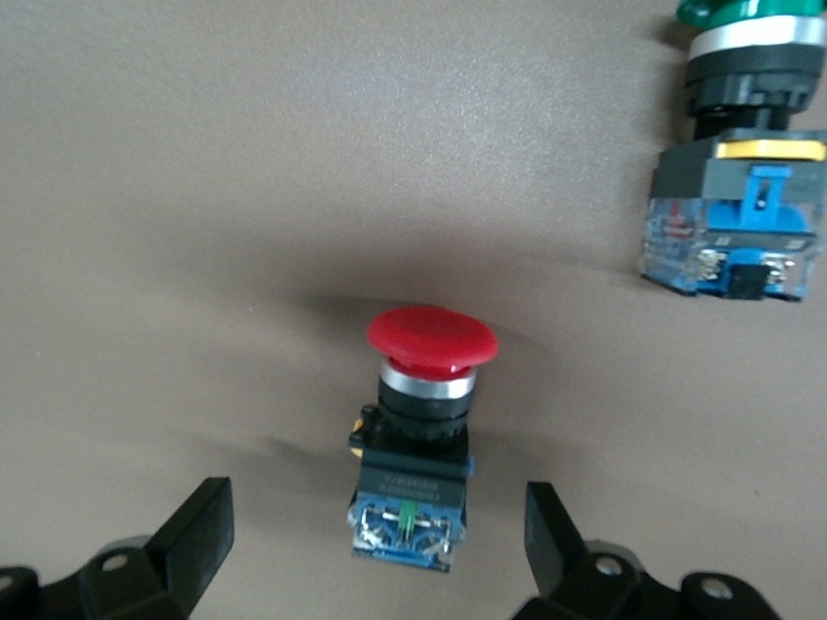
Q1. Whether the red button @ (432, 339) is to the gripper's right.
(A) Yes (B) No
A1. (A) Yes

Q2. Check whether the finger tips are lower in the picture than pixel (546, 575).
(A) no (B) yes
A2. (A) no

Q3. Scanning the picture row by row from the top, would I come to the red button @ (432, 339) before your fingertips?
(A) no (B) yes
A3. (B) yes

